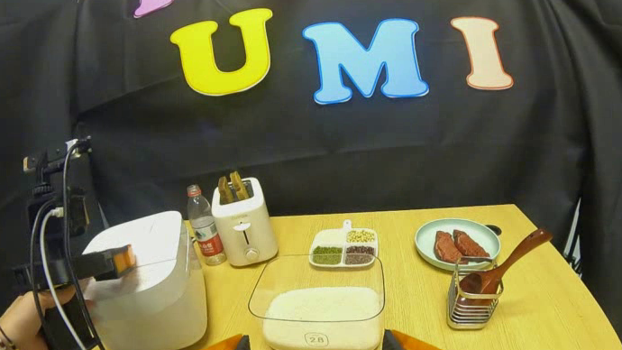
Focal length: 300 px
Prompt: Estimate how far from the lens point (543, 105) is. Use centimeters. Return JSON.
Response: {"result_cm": 69.0}

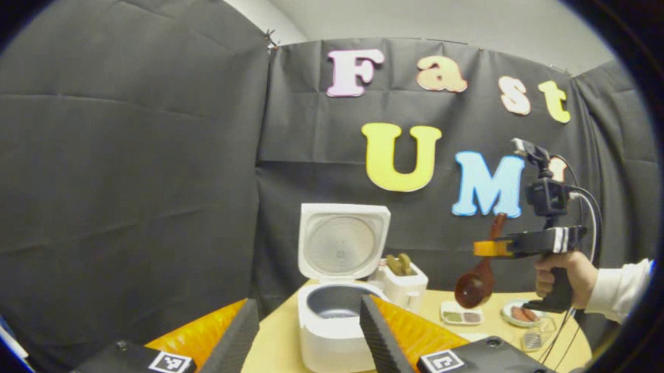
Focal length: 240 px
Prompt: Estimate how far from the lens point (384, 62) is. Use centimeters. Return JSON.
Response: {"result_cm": 111.0}

